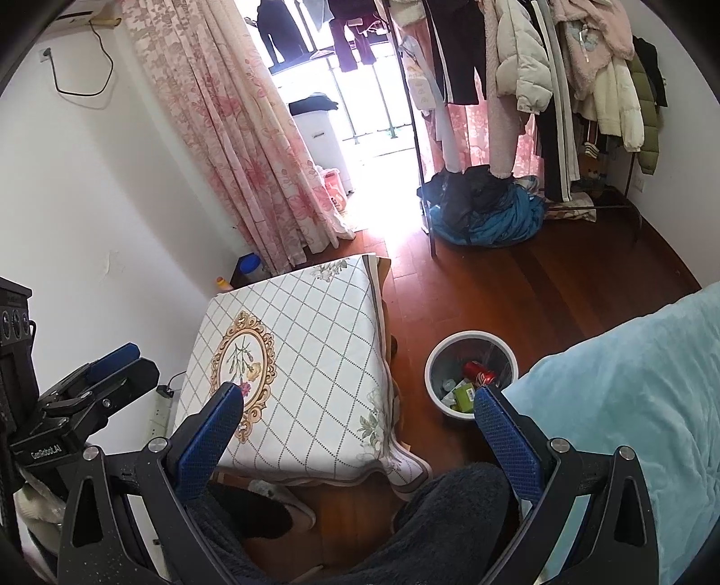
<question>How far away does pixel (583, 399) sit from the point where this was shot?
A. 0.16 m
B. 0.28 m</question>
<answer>B</answer>
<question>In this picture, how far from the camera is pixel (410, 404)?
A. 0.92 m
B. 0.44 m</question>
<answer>A</answer>
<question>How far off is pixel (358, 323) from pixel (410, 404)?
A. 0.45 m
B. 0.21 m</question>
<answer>A</answer>
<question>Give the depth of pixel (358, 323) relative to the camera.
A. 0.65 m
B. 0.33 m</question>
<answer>A</answer>
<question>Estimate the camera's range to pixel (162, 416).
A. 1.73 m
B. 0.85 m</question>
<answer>B</answer>
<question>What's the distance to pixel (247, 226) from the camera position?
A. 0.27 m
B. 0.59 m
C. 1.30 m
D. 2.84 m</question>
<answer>C</answer>
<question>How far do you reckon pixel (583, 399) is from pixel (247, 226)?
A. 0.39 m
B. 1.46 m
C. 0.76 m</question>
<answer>B</answer>
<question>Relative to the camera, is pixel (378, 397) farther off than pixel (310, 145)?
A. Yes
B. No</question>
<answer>B</answer>
